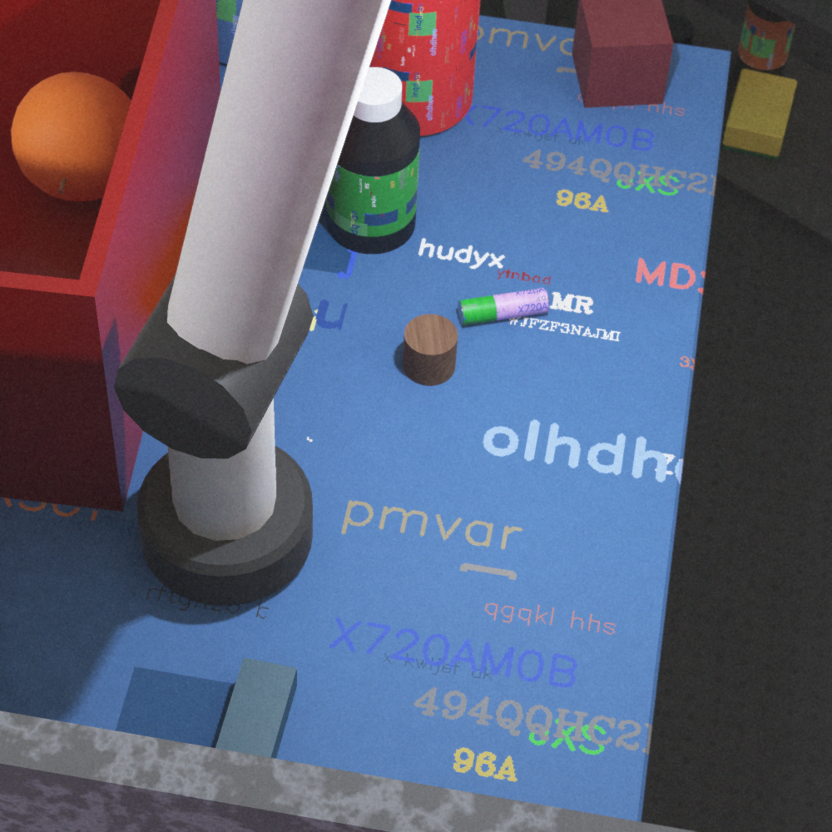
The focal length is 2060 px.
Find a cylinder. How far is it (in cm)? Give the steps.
Pixel: (429, 349)
Edges: (428, 385), (431, 314)
Size in the image = sqrt((431 - 428)**2 + (385 - 314)**2) = 71 px
True size ~ 3.9 cm
Distance from the camera = focal length * true size / size in the image = 2060 * 3.9 / 71 = 113.2 cm
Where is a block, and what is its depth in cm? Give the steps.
Pixel: (259, 708)
Edges: (230, 700), (287, 717)
Size in the image = sqrt((287 - 230)**2 + (717 - 700)**2) = 59 px
True size ~ 2.9 cm
Distance from the camera = focal length * true size / size in the image = 2060 * 2.9 / 59 = 101.3 cm
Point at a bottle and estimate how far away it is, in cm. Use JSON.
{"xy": [376, 170], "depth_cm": 114.1}
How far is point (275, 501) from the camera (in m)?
1.041
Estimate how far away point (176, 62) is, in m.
1.085
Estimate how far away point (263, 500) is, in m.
1.017
